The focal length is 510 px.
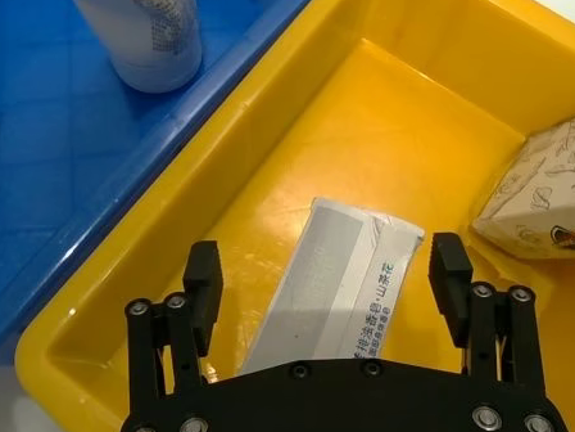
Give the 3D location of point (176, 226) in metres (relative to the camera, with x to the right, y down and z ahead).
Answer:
(-0.043, 0.004, 0.197)

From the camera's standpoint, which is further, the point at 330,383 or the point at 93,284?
the point at 93,284

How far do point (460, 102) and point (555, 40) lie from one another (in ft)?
0.207

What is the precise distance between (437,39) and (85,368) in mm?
218

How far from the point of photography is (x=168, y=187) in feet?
0.584

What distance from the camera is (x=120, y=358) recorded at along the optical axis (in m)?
0.214

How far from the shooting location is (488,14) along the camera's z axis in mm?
223

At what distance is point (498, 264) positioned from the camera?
242 millimetres

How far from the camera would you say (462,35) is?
241 mm

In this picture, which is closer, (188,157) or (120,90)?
(188,157)

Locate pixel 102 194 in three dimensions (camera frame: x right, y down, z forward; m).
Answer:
(-0.063, -0.007, 0.174)

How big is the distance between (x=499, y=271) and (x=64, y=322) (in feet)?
0.625

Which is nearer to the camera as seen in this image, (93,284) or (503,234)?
(93,284)

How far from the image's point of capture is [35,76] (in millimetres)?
263

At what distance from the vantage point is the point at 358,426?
109mm

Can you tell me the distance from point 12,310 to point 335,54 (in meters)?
0.183

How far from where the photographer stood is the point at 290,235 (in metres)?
0.245

